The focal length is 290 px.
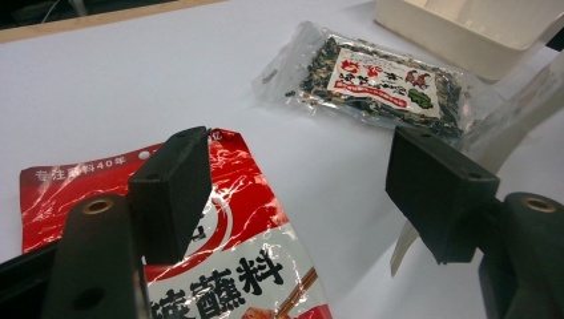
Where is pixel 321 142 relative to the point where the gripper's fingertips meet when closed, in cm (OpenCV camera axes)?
(3.2, -1.1, 16.4)

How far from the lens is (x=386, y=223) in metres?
0.222

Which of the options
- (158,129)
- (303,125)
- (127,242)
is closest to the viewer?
(127,242)

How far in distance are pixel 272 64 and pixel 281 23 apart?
0.388 ft

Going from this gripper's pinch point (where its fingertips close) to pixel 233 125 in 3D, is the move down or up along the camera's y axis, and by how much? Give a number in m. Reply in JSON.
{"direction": "up", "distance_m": 0.028}

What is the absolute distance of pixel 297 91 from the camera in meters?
0.300

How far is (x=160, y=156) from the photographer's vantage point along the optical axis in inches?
3.39

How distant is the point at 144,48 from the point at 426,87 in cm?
33.3

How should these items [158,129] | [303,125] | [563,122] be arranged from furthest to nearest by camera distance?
[563,122] → [303,125] → [158,129]

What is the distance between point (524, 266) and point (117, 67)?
14.22 inches

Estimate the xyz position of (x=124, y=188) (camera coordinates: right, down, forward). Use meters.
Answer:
(-0.110, 0.020, 0.201)

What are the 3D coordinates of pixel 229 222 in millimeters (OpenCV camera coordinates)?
(-36, 43, 200)

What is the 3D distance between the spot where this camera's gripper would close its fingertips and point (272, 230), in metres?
0.108

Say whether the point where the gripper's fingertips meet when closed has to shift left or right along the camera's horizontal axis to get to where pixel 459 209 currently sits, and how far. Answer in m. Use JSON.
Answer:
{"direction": "right", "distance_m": 0.042}

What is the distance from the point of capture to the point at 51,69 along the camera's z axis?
0.963 ft

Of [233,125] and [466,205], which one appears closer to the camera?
[466,205]

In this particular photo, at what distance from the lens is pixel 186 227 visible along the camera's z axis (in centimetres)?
8.5

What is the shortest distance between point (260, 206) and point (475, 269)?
16.2cm

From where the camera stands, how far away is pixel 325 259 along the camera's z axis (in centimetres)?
19.7

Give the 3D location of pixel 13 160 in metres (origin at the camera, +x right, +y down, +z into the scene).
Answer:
(-0.204, 0.000, 0.218)

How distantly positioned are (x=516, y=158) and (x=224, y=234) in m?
0.299

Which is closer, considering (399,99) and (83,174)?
(83,174)

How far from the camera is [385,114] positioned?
0.934 feet

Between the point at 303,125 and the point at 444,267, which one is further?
the point at 303,125

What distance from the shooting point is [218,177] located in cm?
22.2

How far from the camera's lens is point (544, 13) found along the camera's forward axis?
15.91 inches
